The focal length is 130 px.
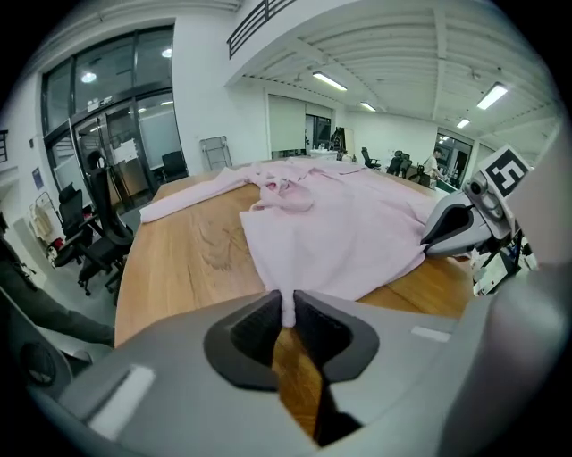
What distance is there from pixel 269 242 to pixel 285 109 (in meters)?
5.038

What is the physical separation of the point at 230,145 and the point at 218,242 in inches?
147.01

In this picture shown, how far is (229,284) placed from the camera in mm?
137

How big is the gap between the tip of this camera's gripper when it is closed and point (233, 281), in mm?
72

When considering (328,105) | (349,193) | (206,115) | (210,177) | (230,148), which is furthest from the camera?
(328,105)

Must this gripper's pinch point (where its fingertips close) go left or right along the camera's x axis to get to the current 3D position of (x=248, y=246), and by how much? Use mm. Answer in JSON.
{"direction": "left", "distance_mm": 59}

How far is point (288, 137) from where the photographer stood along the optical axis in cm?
410.2

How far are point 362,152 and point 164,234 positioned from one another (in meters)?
6.152

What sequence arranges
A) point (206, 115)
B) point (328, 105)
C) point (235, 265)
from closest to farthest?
point (235, 265) < point (206, 115) < point (328, 105)

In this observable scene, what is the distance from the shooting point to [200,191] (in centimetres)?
36.5

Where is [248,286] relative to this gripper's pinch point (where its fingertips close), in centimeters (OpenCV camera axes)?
(-4.7, 1.3, 2.5)

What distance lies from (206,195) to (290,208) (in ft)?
0.838

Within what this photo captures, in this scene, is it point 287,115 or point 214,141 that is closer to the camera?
point 214,141

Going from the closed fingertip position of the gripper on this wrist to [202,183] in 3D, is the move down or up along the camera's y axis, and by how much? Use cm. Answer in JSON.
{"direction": "up", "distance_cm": 20.7}

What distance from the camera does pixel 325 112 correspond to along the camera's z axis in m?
4.475

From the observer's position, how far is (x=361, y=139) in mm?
5036

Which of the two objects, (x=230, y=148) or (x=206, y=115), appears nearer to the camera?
(x=206, y=115)

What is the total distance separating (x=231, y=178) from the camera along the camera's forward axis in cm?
43.2

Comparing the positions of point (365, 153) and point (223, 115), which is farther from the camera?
point (365, 153)

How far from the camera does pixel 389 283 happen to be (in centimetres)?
13.2

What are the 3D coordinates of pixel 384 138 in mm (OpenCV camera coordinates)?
(4160, -3618, 4235)

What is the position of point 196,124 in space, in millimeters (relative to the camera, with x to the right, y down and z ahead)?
(-1991, -2300, 2293)

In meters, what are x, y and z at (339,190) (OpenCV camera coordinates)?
(0.135, -0.087, 0.314)

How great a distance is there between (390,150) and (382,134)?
0.762 m

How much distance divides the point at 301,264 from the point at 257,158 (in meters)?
4.137

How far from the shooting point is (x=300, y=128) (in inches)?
166.24

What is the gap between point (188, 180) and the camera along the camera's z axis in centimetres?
53.6
